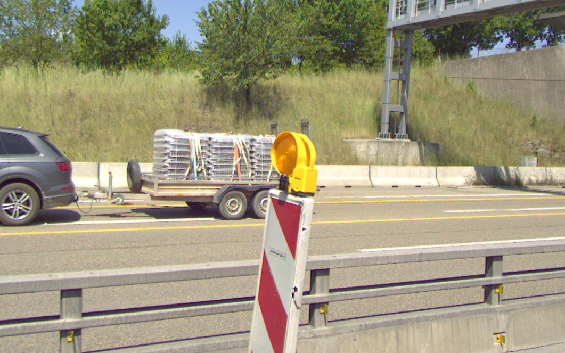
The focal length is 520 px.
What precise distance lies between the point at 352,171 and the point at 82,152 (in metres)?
13.2

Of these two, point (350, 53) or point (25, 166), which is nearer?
point (25, 166)

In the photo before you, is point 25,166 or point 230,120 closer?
point 25,166

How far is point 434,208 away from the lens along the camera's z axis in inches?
532

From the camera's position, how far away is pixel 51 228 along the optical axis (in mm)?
8148

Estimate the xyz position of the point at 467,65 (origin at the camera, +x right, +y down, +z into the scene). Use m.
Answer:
(12.32, -7.23, 36.70)

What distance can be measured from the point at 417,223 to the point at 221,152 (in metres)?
4.25

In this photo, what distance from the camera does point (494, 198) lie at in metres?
17.2

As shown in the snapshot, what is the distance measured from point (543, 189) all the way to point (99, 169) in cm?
1839

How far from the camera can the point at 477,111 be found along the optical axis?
3325cm

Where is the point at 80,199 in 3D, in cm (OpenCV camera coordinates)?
(-369, 41, 922)

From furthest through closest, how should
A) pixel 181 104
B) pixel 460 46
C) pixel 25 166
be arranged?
1. pixel 460 46
2. pixel 181 104
3. pixel 25 166

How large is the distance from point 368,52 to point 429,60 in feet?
14.4

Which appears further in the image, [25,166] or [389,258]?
[25,166]

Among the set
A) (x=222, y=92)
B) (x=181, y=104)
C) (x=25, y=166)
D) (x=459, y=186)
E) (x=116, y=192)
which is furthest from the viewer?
(x=222, y=92)

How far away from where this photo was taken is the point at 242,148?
1144 cm

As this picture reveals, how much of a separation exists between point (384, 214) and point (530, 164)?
17.3 metres

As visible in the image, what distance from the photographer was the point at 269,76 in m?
28.6

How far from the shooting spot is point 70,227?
837 centimetres

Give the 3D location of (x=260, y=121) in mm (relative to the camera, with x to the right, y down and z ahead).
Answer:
(-1058, -2462, 24160)

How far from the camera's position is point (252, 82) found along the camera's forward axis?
2734 cm

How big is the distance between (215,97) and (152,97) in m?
3.22

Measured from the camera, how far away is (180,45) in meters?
53.4
